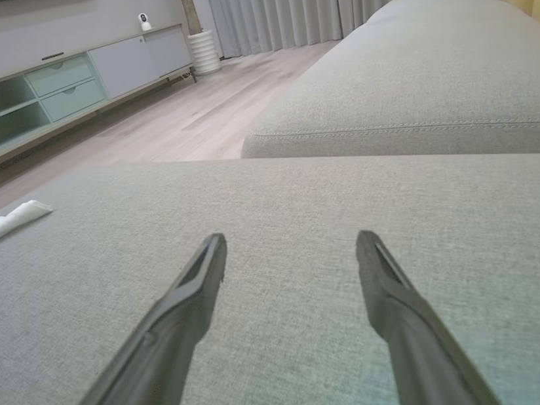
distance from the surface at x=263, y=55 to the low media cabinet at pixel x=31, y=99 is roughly 233 centimeters
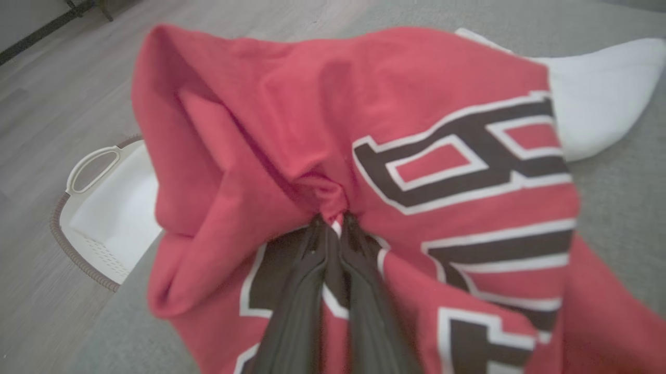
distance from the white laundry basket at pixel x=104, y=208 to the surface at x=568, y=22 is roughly 68 centimeters
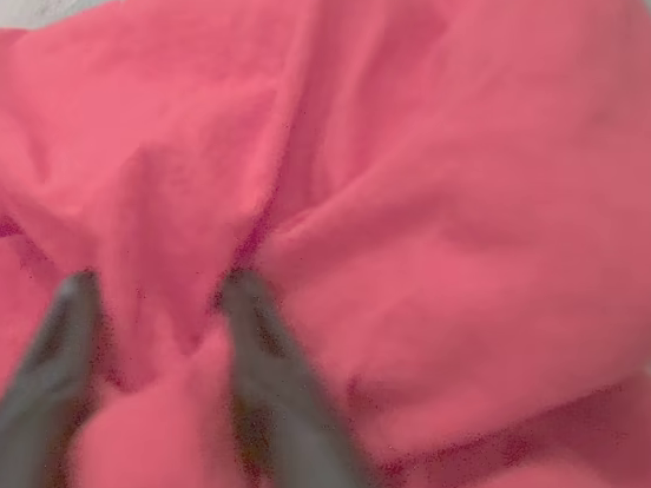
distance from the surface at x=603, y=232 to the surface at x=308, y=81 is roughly 5 centimeters
